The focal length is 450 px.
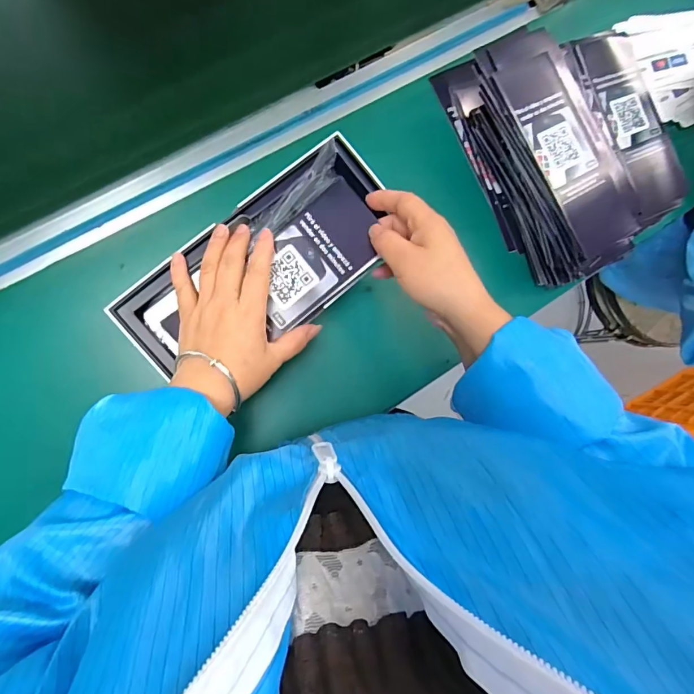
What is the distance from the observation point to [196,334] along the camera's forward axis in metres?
0.357

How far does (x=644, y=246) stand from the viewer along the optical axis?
695mm

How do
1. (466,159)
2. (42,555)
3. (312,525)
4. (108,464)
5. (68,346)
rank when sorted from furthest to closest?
1. (466,159)
2. (68,346)
3. (108,464)
4. (42,555)
5. (312,525)

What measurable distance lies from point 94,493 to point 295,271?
224 mm

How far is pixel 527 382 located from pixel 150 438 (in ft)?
0.872

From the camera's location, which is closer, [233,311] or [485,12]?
[233,311]

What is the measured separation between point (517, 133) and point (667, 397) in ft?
4.002

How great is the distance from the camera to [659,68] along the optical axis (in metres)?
0.556

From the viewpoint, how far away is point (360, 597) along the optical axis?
0.565 feet

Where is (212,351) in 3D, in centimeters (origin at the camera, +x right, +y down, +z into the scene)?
(-10.4, 0.4, 34.7)

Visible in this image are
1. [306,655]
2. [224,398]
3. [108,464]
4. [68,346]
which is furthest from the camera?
[68,346]

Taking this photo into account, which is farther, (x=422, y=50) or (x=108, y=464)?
(x=422, y=50)

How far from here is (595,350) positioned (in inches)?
52.59

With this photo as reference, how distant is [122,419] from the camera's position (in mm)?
318

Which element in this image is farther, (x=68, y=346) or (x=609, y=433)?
(x=68, y=346)

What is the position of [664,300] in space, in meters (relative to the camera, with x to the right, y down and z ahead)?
(0.495, -0.073, 0.698)

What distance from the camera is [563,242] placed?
457 millimetres

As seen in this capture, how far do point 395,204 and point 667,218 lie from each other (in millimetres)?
417

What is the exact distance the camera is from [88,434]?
0.317 m

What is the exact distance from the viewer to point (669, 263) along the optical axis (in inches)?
25.73

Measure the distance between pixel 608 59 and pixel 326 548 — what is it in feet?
1.900

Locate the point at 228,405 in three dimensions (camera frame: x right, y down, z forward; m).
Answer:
(-0.092, 0.045, 0.346)

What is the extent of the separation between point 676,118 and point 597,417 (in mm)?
475
